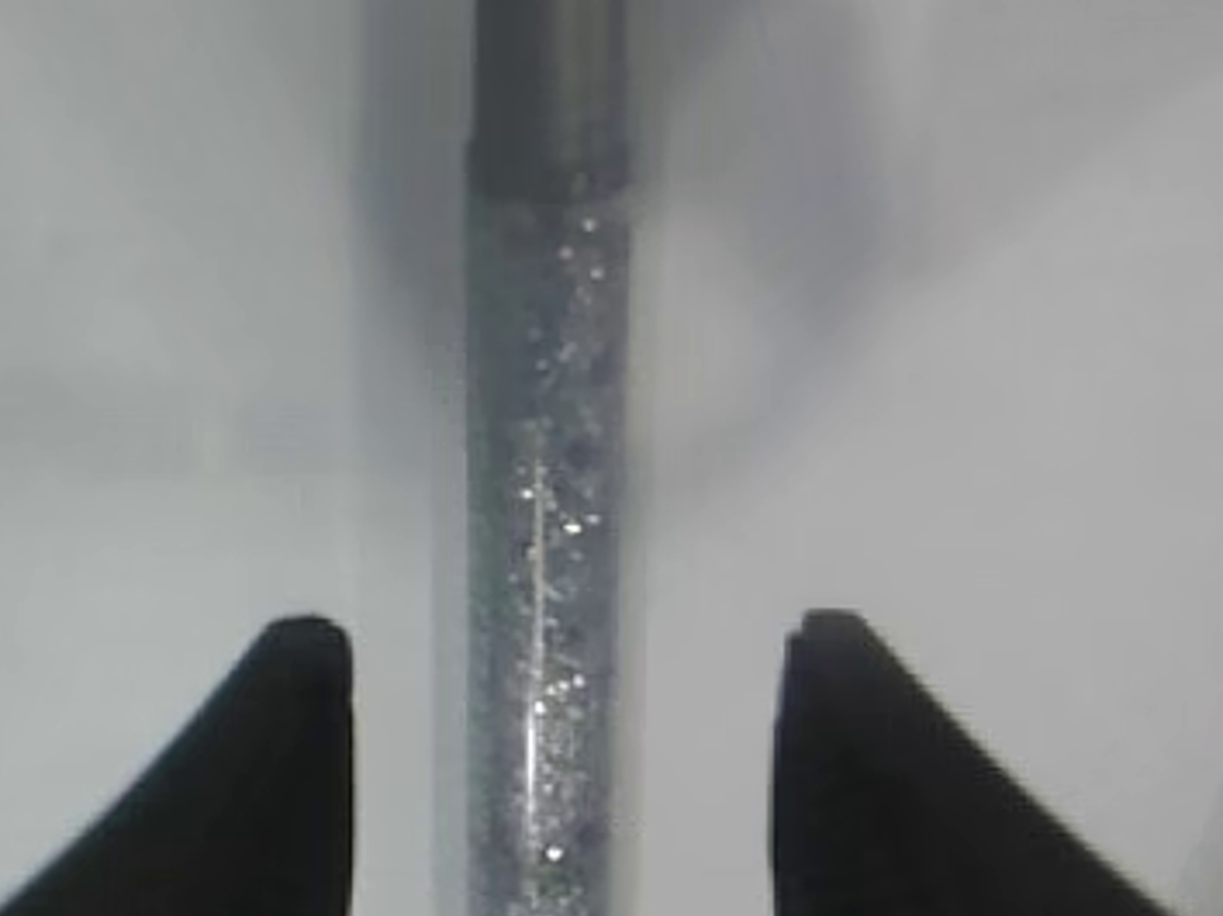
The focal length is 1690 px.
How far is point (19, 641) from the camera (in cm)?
16.2
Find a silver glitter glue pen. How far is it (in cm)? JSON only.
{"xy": [551, 101], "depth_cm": 13.7}
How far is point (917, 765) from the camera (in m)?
0.095
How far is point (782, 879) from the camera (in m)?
0.115
